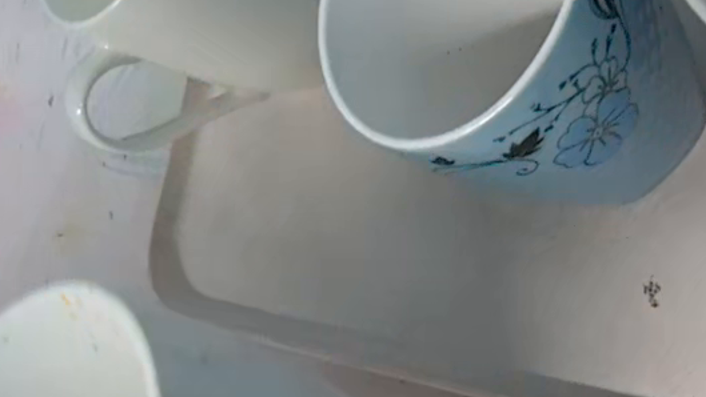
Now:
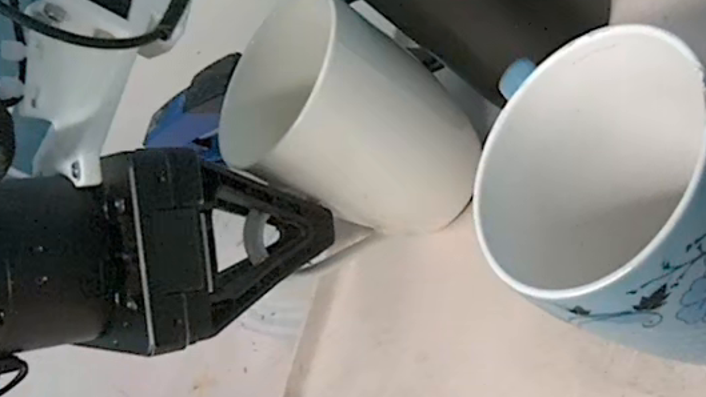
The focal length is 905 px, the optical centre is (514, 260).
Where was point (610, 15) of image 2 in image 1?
out of view
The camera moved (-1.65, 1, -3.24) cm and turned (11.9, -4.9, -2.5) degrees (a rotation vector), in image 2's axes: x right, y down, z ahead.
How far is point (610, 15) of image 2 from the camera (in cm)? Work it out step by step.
Same point in image 1: out of view, so can't triangulate
Depth ~ 42.8 cm
